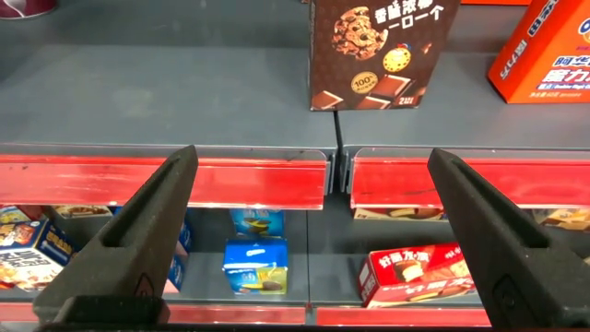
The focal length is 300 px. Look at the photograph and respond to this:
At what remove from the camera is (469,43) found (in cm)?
31.2

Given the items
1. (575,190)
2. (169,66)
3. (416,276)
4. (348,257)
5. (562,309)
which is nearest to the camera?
(562,309)

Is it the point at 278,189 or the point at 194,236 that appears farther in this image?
the point at 194,236

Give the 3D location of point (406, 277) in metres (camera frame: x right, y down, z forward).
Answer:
(0.174, 0.174, 0.464)

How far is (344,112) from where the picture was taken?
0.803ft

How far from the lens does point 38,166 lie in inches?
8.59

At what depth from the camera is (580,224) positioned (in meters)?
0.605

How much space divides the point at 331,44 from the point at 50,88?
25.0 cm

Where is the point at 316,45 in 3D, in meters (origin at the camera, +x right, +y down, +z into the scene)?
(0.015, -0.080, 0.201)

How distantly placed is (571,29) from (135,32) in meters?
0.385

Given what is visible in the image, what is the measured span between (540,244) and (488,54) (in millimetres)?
286

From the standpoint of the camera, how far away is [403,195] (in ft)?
0.755

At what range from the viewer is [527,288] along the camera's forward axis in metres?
0.072

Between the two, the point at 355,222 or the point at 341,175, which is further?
the point at 355,222

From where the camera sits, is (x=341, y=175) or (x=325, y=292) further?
(x=325, y=292)

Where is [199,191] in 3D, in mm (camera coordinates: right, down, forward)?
(-72, 20, 229)

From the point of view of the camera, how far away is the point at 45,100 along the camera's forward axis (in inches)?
10.04

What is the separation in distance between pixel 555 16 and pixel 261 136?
223 mm

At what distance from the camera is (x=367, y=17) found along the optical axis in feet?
0.618

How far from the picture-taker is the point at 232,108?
0.249 m

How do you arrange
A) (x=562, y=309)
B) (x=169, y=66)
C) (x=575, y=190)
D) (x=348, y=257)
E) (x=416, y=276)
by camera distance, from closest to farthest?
(x=562, y=309) → (x=575, y=190) → (x=169, y=66) → (x=416, y=276) → (x=348, y=257)

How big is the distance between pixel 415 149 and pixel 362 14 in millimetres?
100

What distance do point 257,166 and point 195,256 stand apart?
0.447 m
